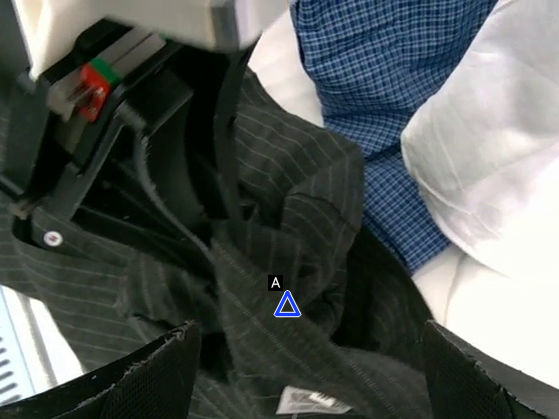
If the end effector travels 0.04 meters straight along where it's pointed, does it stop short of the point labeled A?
No.
